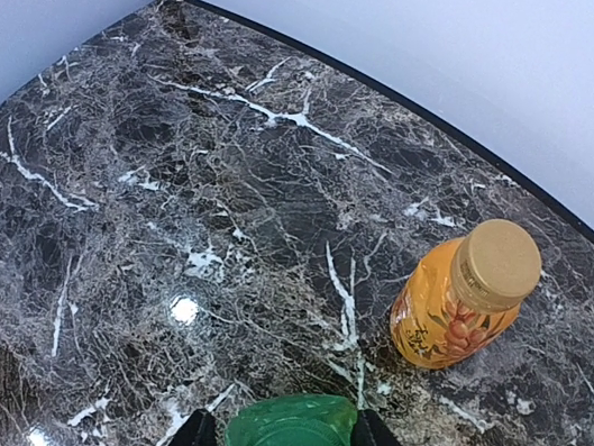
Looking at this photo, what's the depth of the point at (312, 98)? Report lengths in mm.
Maybe 368 mm.

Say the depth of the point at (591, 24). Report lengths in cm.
Somewhere near 20.3 cm.

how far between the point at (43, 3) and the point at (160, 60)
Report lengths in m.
~0.225 m

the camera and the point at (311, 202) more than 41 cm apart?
Nope

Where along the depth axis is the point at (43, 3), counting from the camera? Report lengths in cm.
Roughly 39.9 cm.

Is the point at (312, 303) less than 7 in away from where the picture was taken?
Nope

